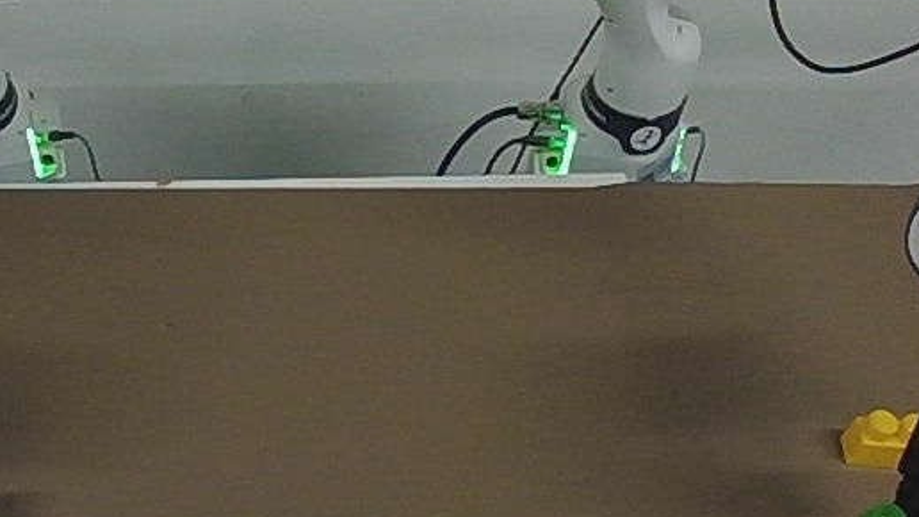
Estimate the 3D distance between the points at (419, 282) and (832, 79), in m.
1.194
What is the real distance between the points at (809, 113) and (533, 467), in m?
1.333
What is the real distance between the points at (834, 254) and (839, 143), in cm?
100.4
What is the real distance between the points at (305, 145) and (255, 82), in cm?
17.2
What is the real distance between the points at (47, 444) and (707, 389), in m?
0.649
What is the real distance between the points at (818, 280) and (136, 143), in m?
1.234
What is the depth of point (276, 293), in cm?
116.0
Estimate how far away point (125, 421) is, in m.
1.057
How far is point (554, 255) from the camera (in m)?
1.194
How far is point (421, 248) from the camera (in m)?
1.199
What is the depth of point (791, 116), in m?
2.009
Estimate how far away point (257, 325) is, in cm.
113.2
